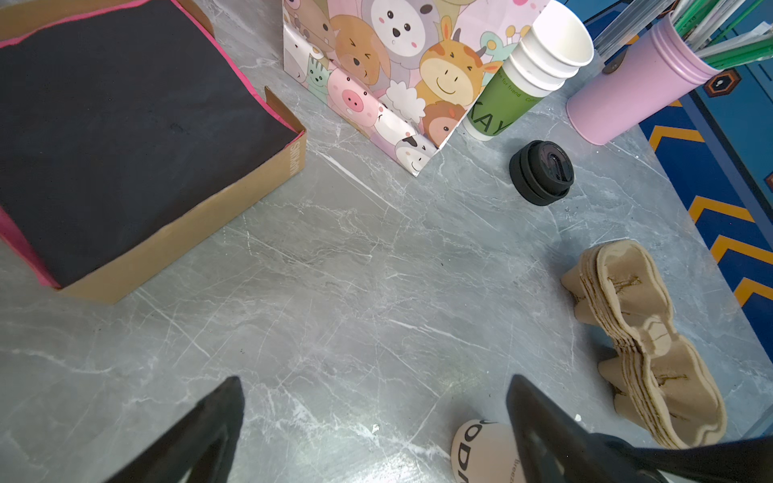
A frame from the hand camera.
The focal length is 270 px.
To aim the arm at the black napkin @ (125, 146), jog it 20 centimeters left and 5 centimeters up.
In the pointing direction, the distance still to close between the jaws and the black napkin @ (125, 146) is 16 centimeters.
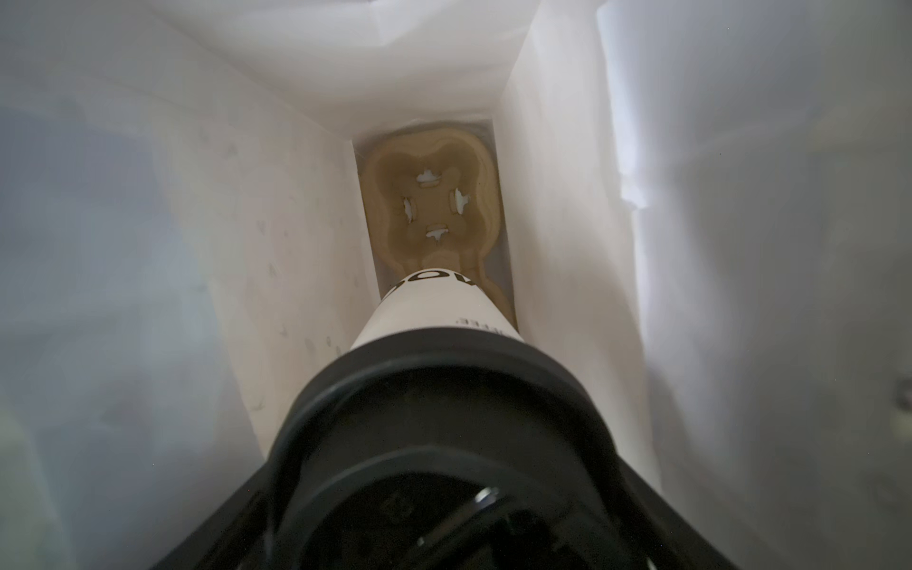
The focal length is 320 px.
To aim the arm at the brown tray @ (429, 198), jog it 1 centimeter left and 3 centimeters up.
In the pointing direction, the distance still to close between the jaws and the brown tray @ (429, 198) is 18 centimeters.
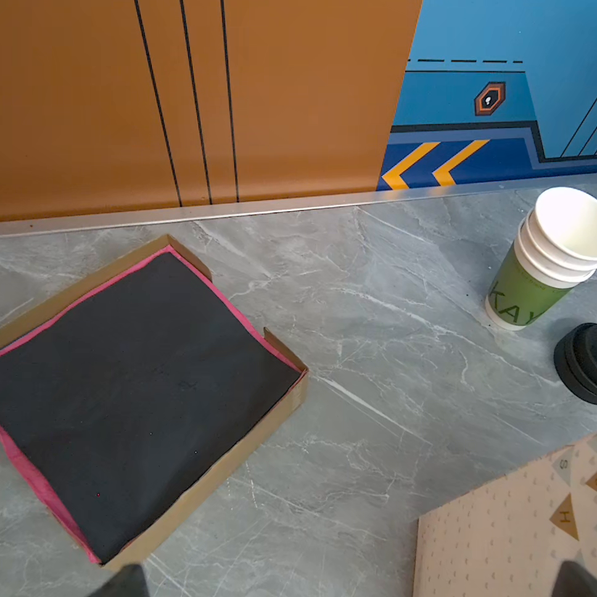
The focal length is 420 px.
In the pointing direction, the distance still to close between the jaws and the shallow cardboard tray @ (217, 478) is 20 centimeters.
